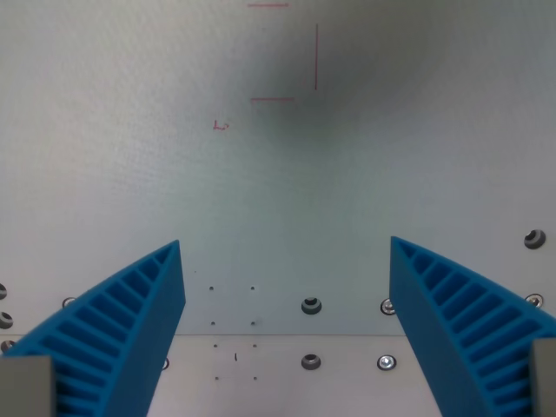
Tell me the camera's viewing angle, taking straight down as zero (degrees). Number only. 22
